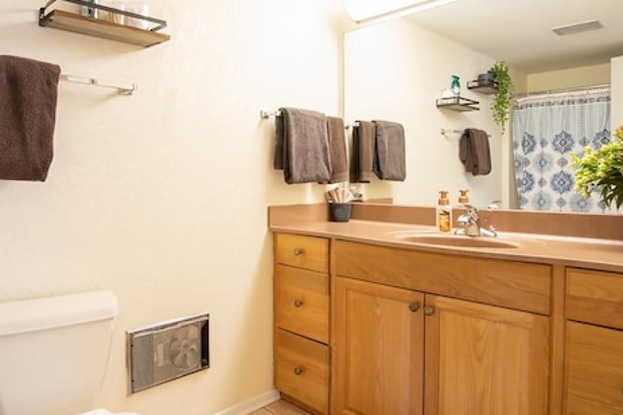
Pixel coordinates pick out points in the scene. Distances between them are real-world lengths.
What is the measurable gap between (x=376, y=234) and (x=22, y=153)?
4.30 feet

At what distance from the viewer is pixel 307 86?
7.96 ft

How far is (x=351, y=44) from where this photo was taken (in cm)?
259

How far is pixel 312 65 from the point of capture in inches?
96.6

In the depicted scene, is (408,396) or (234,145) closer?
(408,396)

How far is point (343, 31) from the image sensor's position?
2.61 metres

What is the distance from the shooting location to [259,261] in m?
2.22

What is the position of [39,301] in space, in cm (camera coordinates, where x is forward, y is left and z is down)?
(144, 85, 29)

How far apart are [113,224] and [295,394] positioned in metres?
1.14

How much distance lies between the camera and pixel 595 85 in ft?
6.11

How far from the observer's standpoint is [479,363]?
1.58m

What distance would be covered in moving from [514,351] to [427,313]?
0.97 feet

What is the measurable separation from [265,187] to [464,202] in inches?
35.2

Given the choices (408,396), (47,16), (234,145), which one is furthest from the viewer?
(234,145)

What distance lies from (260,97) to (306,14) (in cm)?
55

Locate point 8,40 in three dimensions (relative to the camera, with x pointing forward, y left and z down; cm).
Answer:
(143, 93, -51)

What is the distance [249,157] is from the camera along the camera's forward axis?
2.16m

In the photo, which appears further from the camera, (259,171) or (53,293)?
(259,171)

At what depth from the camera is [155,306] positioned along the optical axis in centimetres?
184

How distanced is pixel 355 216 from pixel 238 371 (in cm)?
100

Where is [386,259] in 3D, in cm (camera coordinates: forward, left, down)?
(181, -28, 20)

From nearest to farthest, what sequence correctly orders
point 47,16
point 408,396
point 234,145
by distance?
point 47,16 < point 408,396 < point 234,145

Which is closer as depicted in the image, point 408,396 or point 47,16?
point 47,16
